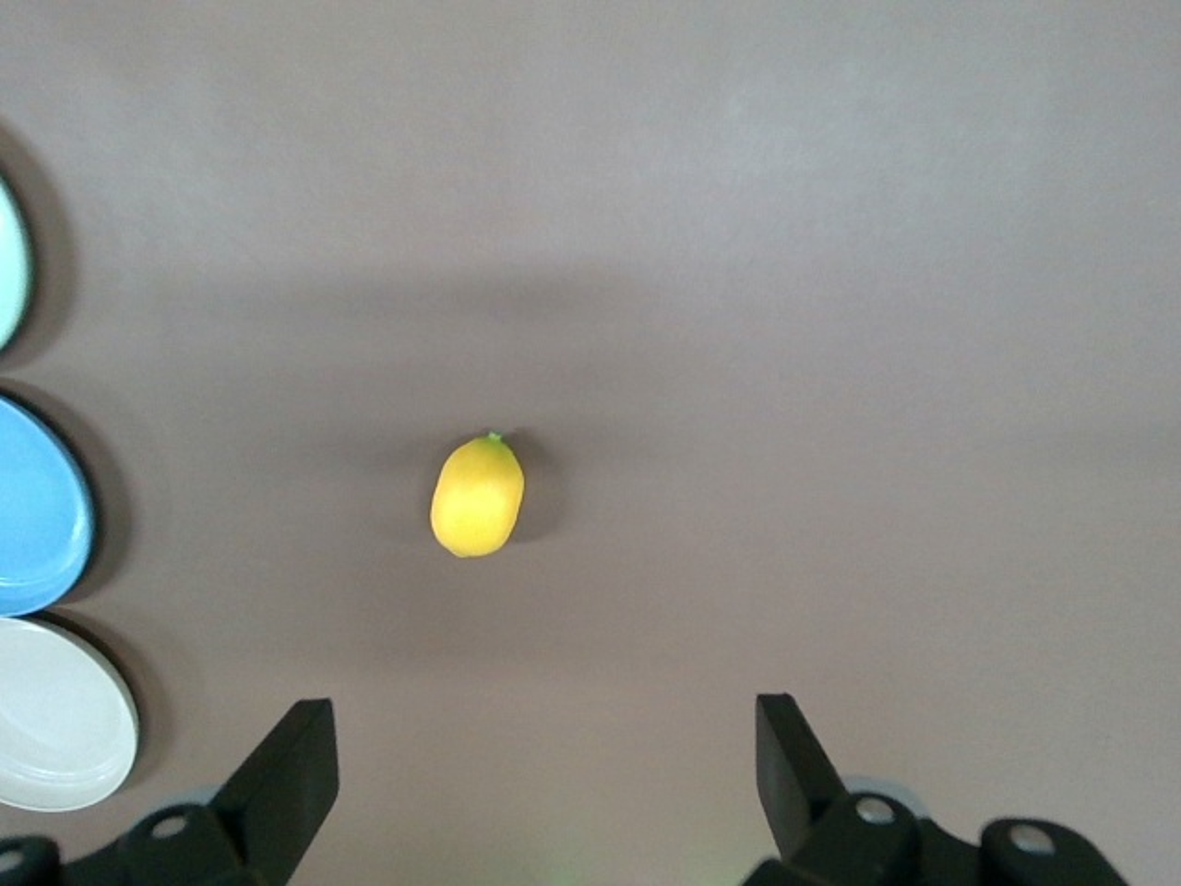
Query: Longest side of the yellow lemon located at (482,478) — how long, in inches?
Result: 3.5 inches
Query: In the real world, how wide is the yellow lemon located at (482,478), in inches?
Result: 2.2 inches
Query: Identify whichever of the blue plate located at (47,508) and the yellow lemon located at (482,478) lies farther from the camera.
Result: the blue plate
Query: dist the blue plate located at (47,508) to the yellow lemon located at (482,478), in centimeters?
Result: 36.8 centimeters
